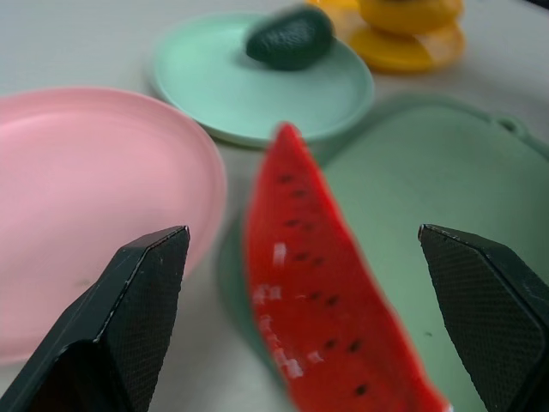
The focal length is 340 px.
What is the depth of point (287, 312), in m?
0.154
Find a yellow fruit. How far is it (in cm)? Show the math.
Pixel: (410, 13)
Edges: (362, 17), (456, 17)
Span in the image = 456 − 362 = 94 px
Real span ≈ 10.3 cm
Distance from the camera = focal length × real span ÷ span in the image = 340 × 10.3 ÷ 94 = 37.3 cm
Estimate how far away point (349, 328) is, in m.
0.125
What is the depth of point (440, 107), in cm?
32.1
